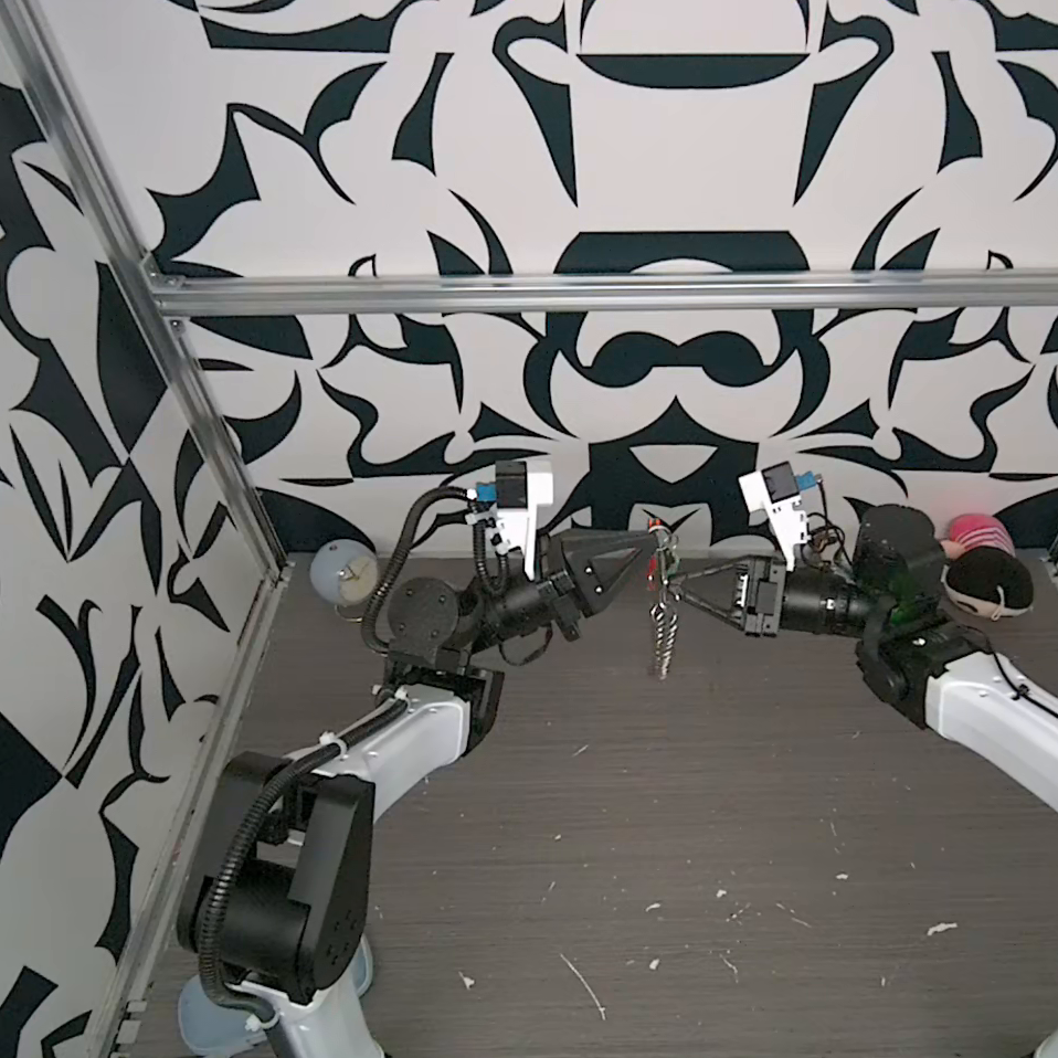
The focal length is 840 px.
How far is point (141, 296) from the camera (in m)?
0.942
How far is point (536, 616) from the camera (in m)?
0.715
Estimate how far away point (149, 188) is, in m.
0.889
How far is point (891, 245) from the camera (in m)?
0.938
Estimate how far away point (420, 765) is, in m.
0.634
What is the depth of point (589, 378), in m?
1.073
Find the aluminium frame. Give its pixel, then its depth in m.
(184, 293), 0.951 m
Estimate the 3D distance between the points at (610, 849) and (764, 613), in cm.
38.8
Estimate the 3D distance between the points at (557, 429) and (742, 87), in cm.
45.3
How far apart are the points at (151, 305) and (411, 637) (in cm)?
62.0
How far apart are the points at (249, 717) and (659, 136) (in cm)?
84.4
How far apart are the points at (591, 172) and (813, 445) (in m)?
0.458
